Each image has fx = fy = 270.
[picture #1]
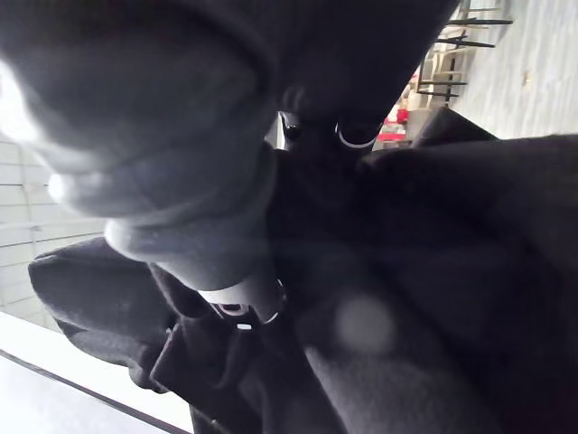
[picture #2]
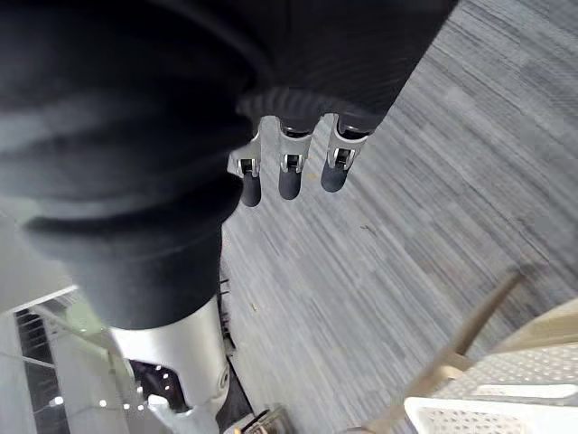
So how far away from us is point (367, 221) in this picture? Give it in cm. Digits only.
109.5
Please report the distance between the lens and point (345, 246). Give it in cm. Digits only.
128.3
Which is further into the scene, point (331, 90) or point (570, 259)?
point (570, 259)
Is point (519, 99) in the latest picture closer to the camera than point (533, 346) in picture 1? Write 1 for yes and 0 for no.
0
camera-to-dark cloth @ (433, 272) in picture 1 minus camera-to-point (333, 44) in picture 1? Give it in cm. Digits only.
2.0
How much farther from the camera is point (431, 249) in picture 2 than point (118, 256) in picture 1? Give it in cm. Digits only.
71.5
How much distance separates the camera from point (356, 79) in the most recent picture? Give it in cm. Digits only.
6.2
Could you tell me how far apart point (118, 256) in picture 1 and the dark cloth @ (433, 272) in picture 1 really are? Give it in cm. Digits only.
15.6
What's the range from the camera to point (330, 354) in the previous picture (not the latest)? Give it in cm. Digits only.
9.1
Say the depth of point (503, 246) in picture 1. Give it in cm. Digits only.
9.8
